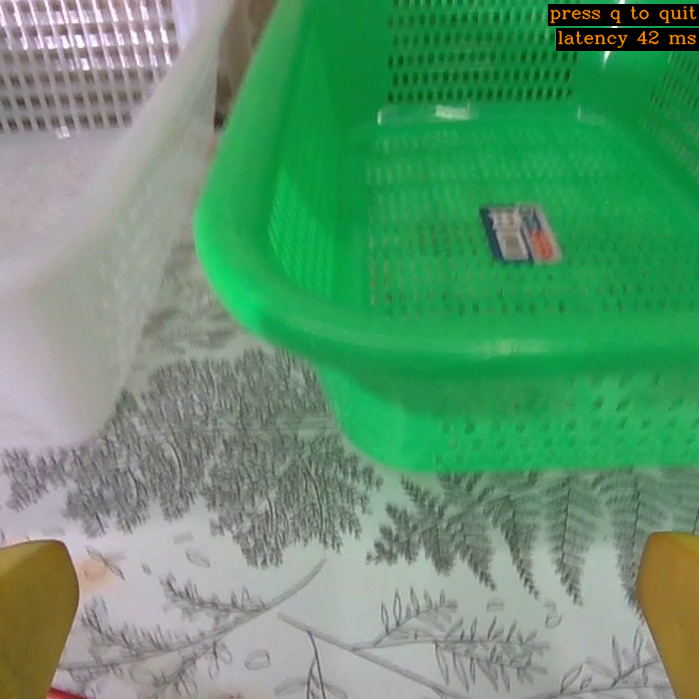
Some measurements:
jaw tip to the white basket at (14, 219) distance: 33.6 centimeters
